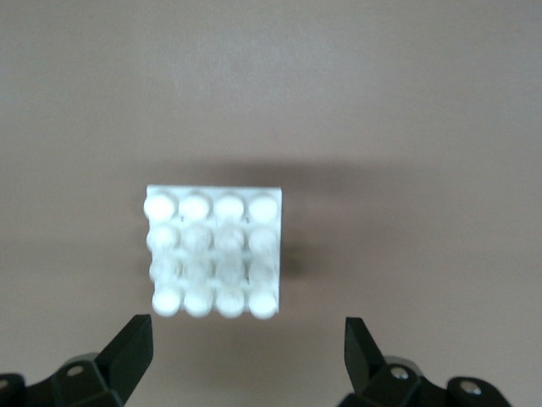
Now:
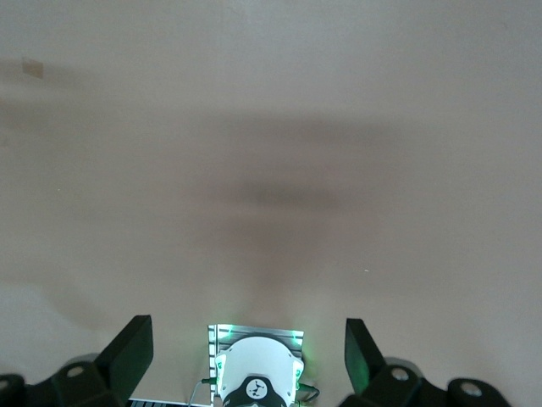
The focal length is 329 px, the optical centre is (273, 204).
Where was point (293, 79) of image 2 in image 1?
[253, 177]
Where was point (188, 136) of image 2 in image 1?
[100, 262]
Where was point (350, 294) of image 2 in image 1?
out of view
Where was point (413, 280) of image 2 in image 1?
out of view
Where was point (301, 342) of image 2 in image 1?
out of view
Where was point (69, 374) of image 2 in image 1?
on the gripper
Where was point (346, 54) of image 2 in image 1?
[331, 139]
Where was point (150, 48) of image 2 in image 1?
[34, 140]
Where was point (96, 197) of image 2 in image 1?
out of view
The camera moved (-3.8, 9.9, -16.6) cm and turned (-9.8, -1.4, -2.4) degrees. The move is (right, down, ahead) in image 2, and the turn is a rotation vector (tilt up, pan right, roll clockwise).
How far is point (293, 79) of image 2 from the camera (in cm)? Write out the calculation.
Same point in image 1: (253, 177)
Lens distortion: small
Corrected for the turn = (253, 177) rotated by (9.8, 1.4, 2.4) degrees = (263, 118)
Disparity in y = 118 - 79 = 39 px
Pixels from centre = 118 - 204 = -86 px
Depth = (focal length × move down - pixels from centre × move ahead) / disparity = (329 × 9.9 - (-86) × (-16.6)) / 39 = (3257.1 - 1427.6) / 39 = 1829.5 / 39 = 46.9 cm
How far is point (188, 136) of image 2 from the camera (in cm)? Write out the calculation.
Same point in image 1: (100, 262)
Lens distortion: small
Corrected for the turn = (100, 262) rotated by (9.8, 1.4, 2.4) degrees = (111, 198)
Disparity in x = 111 - 188 = -77 px
Pixels from centre = 111 - 273 = -162 px
Depth = (focal length × move right - pixels from centre × move ahead) / disparity = (329 × (-3.8) - (-162) × (-16.6)) / (-77) = (-1250.2 - 2689.2) / (-77) = -3939.4 / (-77) = 51.2 cm
